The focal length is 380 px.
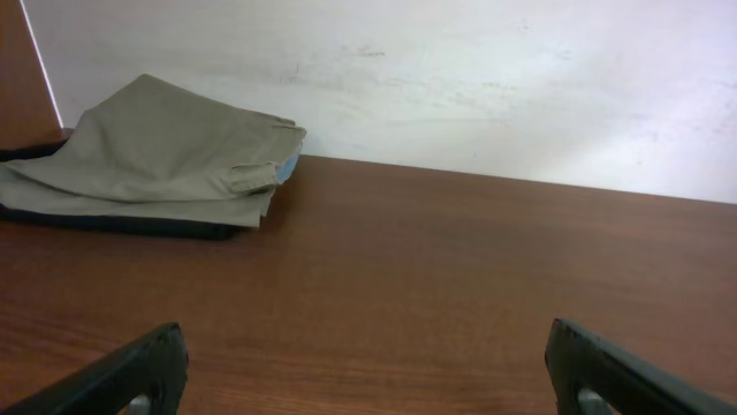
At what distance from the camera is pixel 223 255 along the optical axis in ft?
1.267

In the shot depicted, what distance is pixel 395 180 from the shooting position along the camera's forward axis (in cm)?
57.8

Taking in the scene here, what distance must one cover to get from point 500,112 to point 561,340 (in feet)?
1.785

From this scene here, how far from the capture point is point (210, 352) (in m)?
0.285

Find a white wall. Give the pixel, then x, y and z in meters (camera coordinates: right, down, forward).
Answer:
[462, 80], at (0.138, -0.192, 0.560)

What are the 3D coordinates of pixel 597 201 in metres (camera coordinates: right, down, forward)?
(0.355, -0.012, 0.582)

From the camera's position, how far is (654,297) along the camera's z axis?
390 mm

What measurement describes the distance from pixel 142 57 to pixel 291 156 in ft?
1.080

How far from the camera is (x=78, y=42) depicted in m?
0.576

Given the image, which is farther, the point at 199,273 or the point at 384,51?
the point at 384,51

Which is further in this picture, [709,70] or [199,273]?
[709,70]

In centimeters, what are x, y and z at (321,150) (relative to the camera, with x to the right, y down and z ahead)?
(-8.1, -9.8, 63.2)

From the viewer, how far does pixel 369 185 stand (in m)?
0.558

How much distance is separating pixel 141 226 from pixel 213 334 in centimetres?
17.5

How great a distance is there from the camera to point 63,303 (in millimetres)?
312

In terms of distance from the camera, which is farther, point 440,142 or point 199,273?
point 440,142

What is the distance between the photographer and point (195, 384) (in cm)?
26.2

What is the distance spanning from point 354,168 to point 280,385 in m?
0.388
